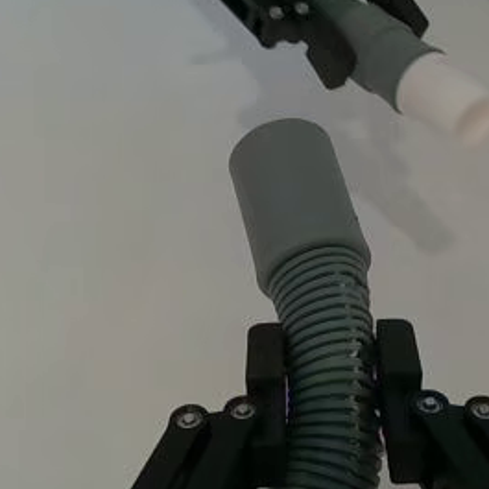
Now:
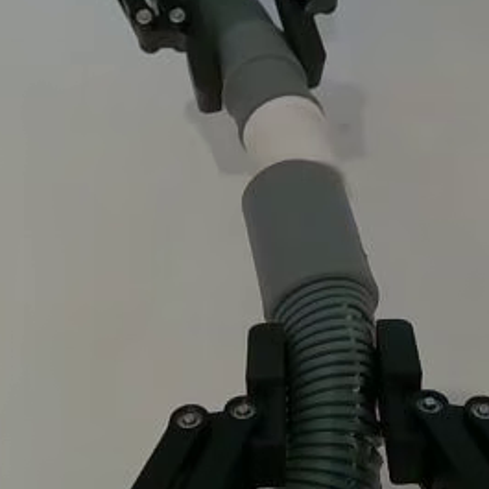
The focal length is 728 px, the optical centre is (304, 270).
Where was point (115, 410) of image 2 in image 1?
[91, 408]
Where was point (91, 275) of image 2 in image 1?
[67, 280]
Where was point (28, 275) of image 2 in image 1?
[5, 281]
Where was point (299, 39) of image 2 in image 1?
moved
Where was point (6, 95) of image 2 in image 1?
out of view
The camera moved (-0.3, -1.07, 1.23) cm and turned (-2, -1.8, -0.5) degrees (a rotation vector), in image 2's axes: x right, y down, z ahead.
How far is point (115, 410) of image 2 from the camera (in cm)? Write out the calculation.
Match in image 1: (91, 408)
Lens distortion: small
With the camera's turn undone = (91, 408) rotated by (2, 1.8, 0.5) degrees = (116, 379)
Disparity in y = 379 − 410 = -31 px
Pixels from centre = 379 − 270 = 109 px
Depth = (focal length × move down − pixels from centre × move ahead) / disparity = (728 × (-1.07) − 109 × 1.23) / (-31) = (-778.96 − 134.07) / (-31) = -913.03 / (-31) = 29.5 cm
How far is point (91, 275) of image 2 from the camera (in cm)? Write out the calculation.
Match in image 1: (67, 280)
Lens distortion: small
With the camera's turn undone = (67, 280) rotated by (2, 1.8, 0.5) degrees = (92, 253)
Disparity in y = 253 − 275 = -22 px
Pixels from centre = 253 − 270 = -17 px
Depth = (focal length × move down − pixels from centre × move ahead) / disparity = (728 × (-1.07) − (-17) × 1.23) / (-22) = (-778.96 − (-20.91)) / (-22) = -758.05 / (-22) = 34.5 cm
